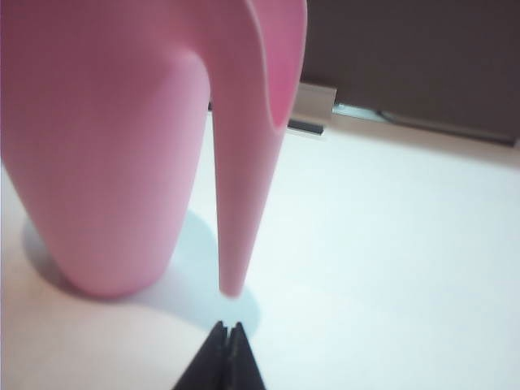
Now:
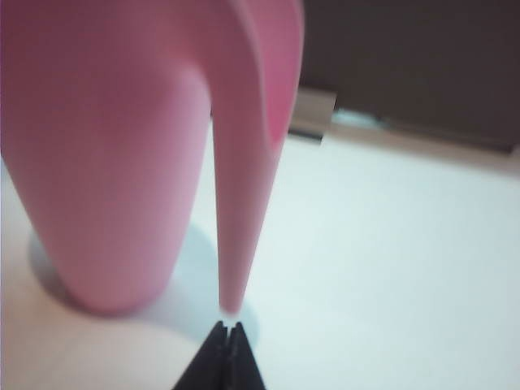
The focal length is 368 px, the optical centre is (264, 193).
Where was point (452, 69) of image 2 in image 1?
[453, 61]
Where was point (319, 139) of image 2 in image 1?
[320, 132]
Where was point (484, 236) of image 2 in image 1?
[488, 226]
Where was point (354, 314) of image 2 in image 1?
[357, 299]
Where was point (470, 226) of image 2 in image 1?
[473, 215]
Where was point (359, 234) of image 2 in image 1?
[361, 222]
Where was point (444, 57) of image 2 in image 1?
[445, 49]
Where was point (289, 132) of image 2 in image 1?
[290, 123]
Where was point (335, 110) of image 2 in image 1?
[335, 104]
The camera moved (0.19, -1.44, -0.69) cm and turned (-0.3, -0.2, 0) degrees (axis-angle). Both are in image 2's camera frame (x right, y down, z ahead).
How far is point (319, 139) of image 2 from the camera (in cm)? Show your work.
In image 1: (320, 132)
Lens distortion: small
With the camera's turn undone = (320, 132) rotated by (0.3, 0.2, 0) degrees = (321, 130)
Disparity in y = 130 - 139 = -9 px, too small to triangulate
Depth: about 61.4 cm
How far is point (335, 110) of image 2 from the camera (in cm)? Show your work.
In image 1: (335, 104)
Lens distortion: small
With the camera's turn undone = (335, 104) rotated by (0.3, 0.2, 0) degrees = (336, 102)
Disparity in y = 102 - 110 = -8 px, too small to triangulate
Depth: about 69.0 cm
